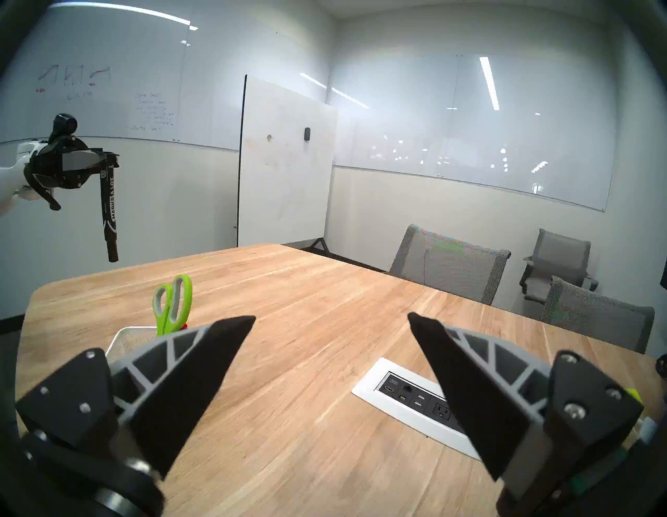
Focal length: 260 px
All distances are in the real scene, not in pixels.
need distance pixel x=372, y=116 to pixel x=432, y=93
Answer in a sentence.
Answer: From pixel x=372, y=116 to pixel x=432, y=93 it is 0.66 m.
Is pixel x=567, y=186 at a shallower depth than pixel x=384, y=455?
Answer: no
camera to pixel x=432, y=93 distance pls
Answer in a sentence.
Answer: Looking through the camera, pixel x=432, y=93 is about 2.29 m away.
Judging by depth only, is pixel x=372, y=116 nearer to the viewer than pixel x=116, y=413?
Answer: no
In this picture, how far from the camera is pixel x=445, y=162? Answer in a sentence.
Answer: From where the picture was taken, pixel x=445, y=162 is about 2.33 m away.
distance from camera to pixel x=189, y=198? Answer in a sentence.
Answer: From the lens, pixel x=189, y=198 is about 2.02 m away.
